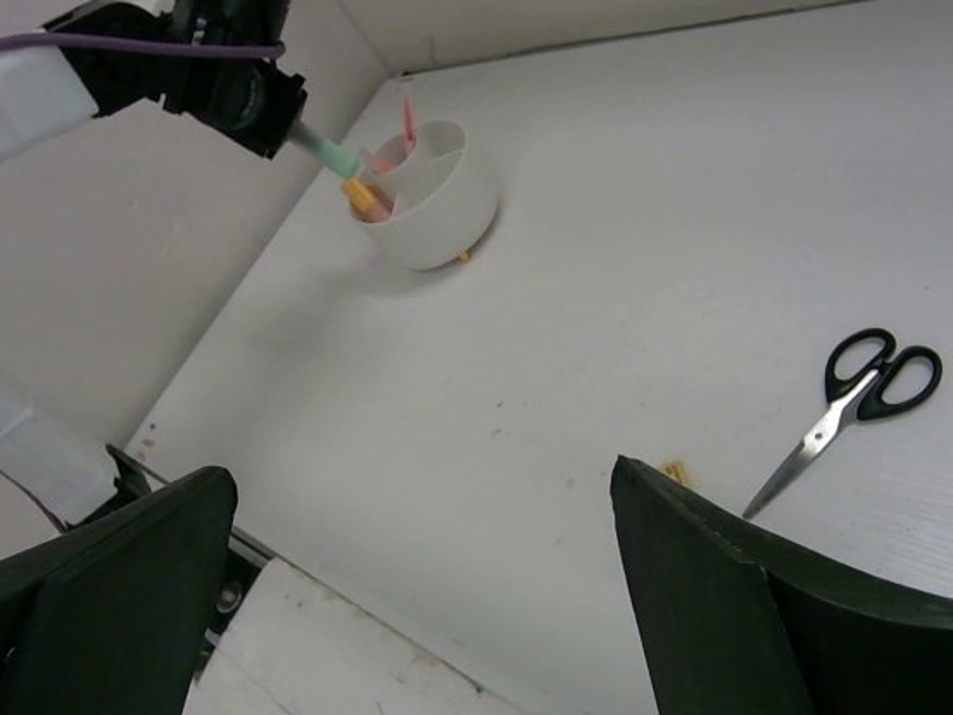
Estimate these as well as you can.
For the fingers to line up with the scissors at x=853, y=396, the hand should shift 271 millimeters right.
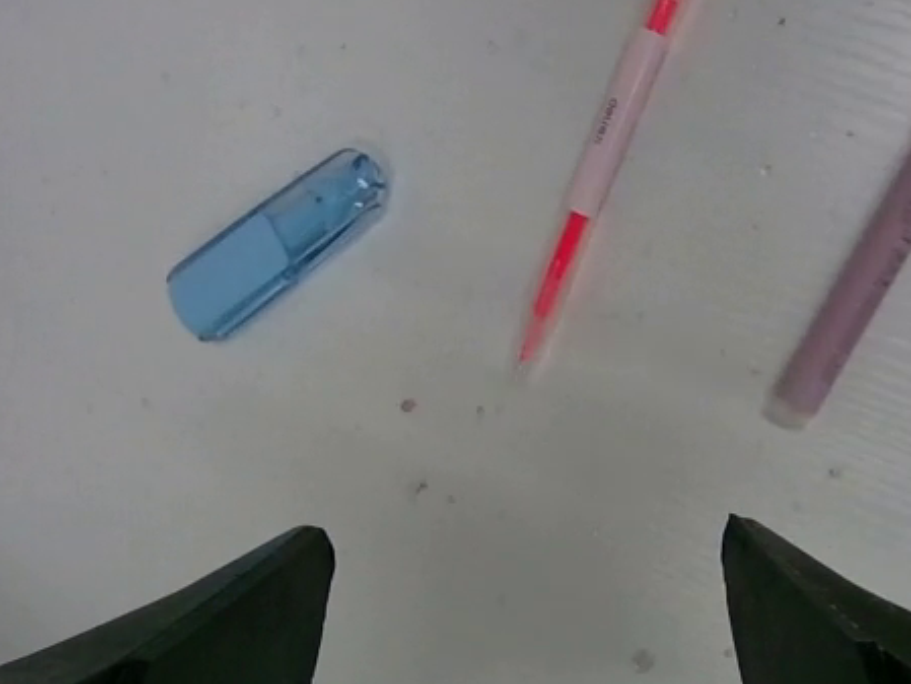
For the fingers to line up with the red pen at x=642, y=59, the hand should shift 29 millimeters right.
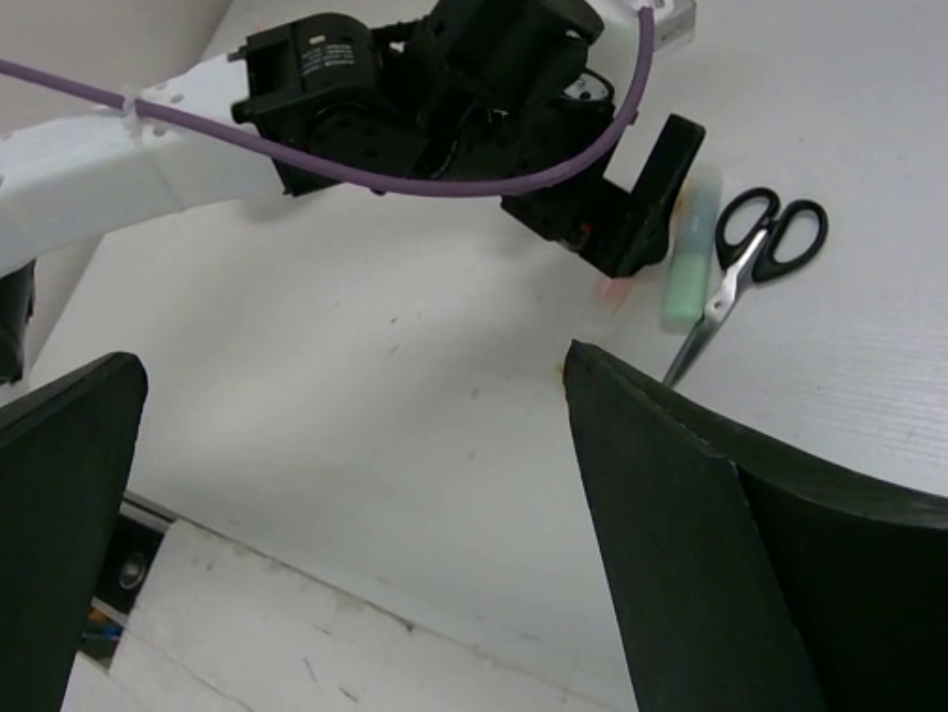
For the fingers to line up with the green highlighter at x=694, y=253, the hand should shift 212 millimeters right.
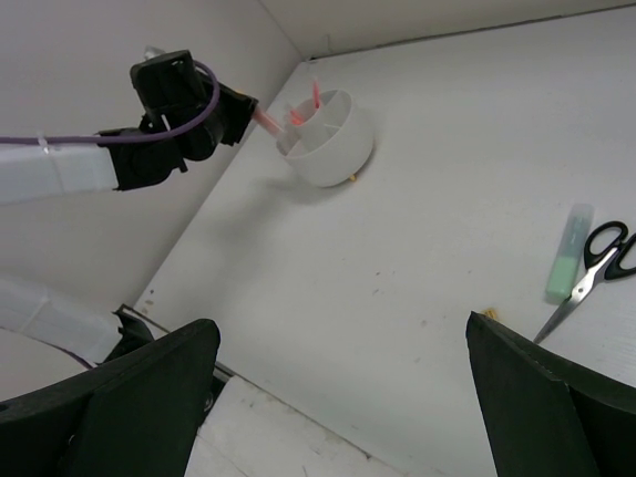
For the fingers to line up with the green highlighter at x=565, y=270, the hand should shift 224 millimeters right.
